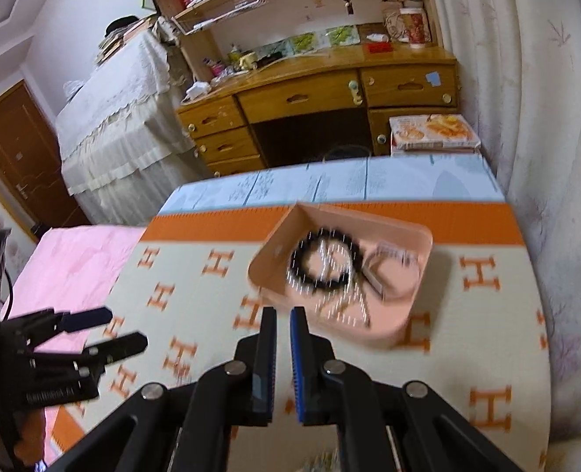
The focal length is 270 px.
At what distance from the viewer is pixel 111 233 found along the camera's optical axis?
0.864 meters

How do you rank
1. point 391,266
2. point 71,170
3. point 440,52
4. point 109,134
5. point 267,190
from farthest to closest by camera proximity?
point 71,170 > point 109,134 > point 440,52 > point 267,190 > point 391,266

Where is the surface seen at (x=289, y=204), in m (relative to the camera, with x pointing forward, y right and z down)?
(0.425, -0.002, -0.049)

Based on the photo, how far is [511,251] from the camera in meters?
0.239

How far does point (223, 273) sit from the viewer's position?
365 millimetres

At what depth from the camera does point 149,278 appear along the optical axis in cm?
41.1

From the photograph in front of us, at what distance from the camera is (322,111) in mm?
922

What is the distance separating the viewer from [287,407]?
217 mm

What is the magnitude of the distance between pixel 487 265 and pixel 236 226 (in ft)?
1.195

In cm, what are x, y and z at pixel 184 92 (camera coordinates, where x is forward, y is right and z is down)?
(118.8, -54.9, -76.1)

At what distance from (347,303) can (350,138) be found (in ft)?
3.753

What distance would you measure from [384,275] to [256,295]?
154mm

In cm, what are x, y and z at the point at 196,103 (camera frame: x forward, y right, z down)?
(103.1, -41.0, -58.9)

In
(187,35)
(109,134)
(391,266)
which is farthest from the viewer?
(109,134)

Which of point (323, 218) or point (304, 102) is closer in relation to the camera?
point (323, 218)

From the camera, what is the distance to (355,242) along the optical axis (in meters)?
0.322

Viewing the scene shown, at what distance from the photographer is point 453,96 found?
2.294ft

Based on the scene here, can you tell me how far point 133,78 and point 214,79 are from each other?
443 millimetres

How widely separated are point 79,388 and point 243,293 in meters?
0.238

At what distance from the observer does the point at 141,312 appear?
1.188 ft

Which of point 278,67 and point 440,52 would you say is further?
point 278,67

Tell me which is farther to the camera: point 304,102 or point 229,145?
point 229,145

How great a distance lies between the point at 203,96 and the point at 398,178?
102.4cm
